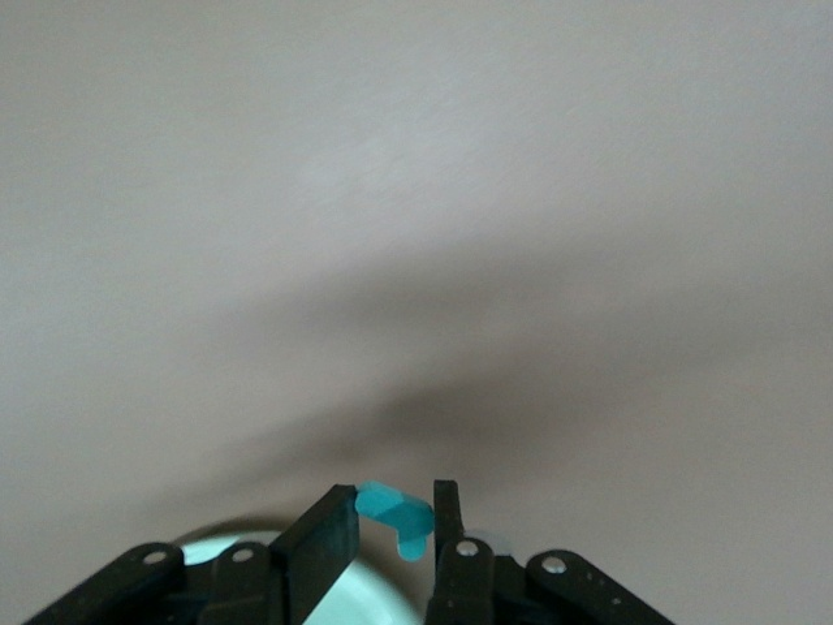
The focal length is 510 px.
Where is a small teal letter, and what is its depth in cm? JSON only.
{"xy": [392, 511], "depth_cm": 14.8}
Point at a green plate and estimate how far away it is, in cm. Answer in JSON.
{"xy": [352, 602], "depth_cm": 27.5}
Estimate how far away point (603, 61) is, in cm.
23.4
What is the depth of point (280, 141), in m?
0.237
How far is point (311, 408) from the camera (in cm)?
26.2
